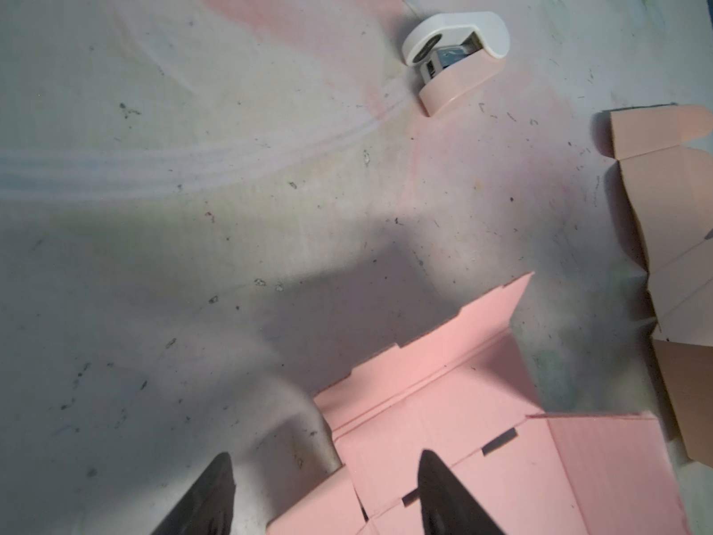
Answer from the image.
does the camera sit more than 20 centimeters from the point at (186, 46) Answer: No
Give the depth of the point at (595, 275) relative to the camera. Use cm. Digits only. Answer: 26.9
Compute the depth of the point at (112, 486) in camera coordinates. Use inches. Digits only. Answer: 3.7
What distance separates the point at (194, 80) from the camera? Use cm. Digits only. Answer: 13.5
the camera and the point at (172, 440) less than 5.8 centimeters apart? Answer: No
